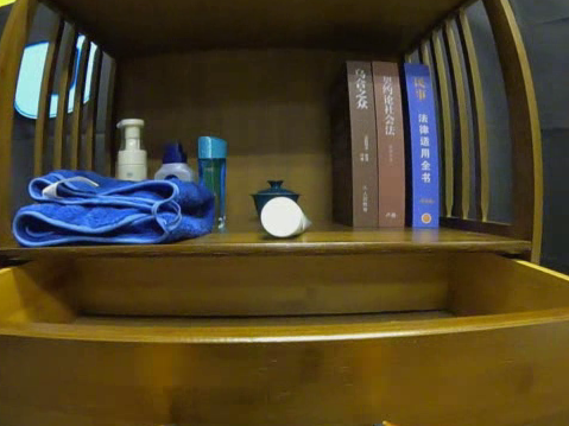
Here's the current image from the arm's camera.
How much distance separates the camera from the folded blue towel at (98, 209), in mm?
328 mm.
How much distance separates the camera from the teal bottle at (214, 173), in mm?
533 mm.
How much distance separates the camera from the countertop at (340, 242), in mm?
320 mm.
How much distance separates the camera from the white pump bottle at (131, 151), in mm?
528 mm.
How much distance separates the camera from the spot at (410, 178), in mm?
515 mm.
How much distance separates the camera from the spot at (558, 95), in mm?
785 mm.
